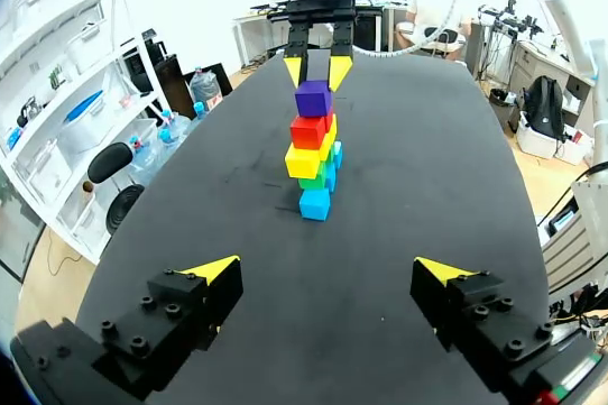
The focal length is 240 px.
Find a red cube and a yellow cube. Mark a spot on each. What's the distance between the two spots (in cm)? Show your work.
Red cube: at (309, 130), depth: about 24.0 cm
Yellow cube: at (301, 160), depth: about 25.1 cm
Offset in the image plane: about 3.2 cm
Depth offset = 25.1 - 24.0 = 1.1 cm
Straight-line distance = sqrt(offset in the image plane^2 + depth offset^2) = sqrt(3.2^2 + 1.1^2) = 3.4 cm
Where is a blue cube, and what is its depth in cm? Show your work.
Pixel: (313, 200)
Opposite edges: (315, 190), (315, 219)
Size in pixels = 219 - 190 = 29 px
True size: about 3.7 cm
Depth = focal length * true size / size in pixels = 240 * 3.7 / 29 = 30.6 cm
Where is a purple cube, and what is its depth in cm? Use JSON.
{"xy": [313, 97], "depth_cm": 22.6}
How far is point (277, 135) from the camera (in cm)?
43.3
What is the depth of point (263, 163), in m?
0.382
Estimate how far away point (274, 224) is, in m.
0.300
